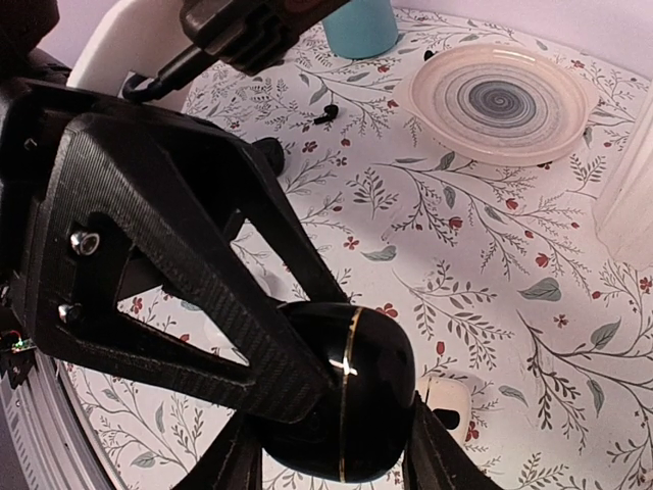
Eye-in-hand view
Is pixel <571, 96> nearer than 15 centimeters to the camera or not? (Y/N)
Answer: N
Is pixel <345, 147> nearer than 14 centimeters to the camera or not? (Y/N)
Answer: N
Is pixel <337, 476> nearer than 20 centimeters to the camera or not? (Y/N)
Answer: Y
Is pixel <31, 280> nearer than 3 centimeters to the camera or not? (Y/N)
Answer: N
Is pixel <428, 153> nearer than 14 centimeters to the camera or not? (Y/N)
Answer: N
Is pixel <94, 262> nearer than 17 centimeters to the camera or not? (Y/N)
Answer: Y
